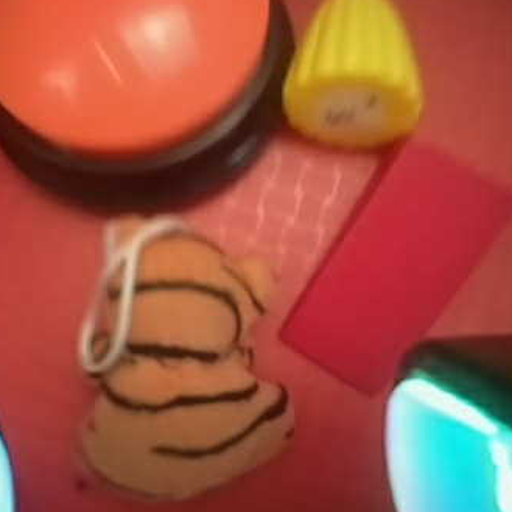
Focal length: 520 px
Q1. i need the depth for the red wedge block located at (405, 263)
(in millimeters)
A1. 122 millimeters

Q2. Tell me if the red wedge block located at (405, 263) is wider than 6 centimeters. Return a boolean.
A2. False

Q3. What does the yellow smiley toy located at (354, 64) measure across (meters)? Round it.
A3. 0.03 meters

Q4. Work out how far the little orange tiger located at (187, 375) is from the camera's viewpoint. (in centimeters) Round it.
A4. 11 centimeters

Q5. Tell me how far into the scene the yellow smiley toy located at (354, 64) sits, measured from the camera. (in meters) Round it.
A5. 0.11 meters

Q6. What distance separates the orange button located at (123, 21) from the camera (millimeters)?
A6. 111 millimeters

